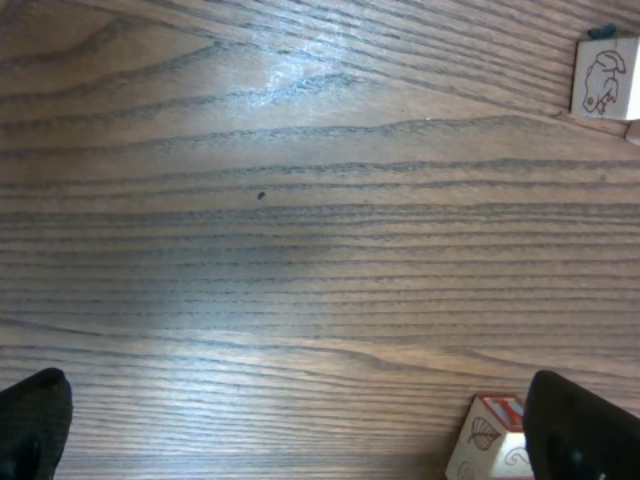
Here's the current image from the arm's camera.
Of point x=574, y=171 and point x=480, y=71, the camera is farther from point x=574, y=171.
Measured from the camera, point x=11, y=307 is 6 inches away.
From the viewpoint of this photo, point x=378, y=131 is 7 inches away.
